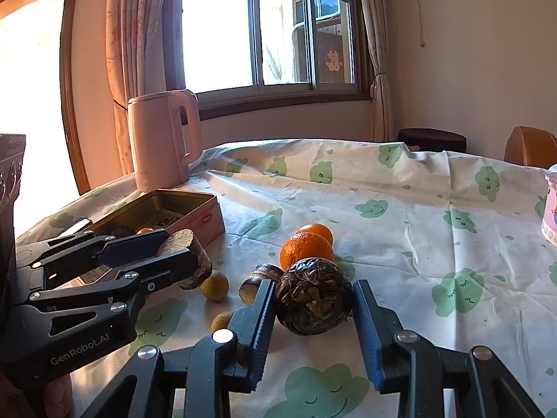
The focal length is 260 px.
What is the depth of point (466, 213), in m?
0.32
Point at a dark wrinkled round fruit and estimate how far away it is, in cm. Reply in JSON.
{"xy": [314, 295], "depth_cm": 9.7}
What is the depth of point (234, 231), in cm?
32.0
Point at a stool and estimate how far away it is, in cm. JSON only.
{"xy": [429, 139], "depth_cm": 178.1}
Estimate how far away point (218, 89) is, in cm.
127.0
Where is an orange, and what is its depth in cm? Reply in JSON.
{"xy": [301, 245], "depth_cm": 21.0}
